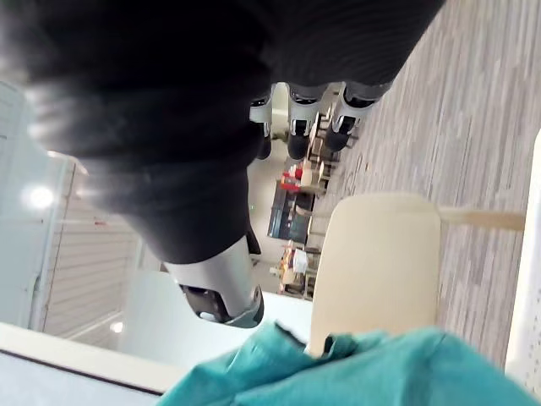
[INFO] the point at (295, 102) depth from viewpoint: 13.7 centimetres.
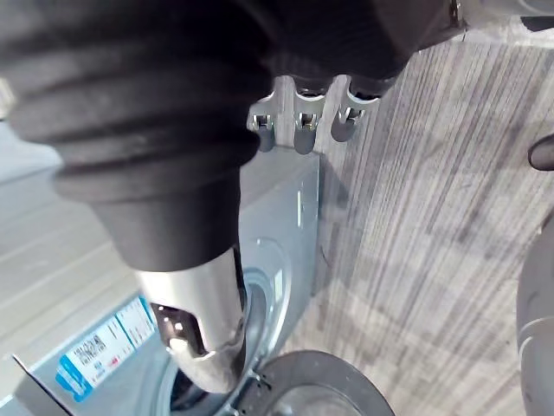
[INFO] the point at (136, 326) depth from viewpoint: 29.4 centimetres.
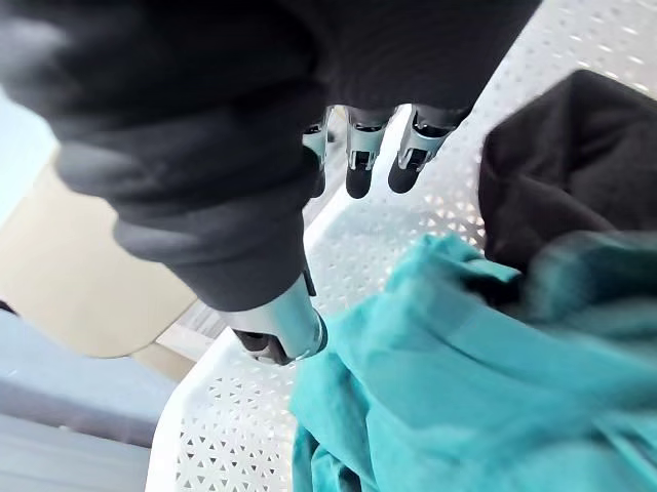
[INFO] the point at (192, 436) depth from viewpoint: 17.2 centimetres.
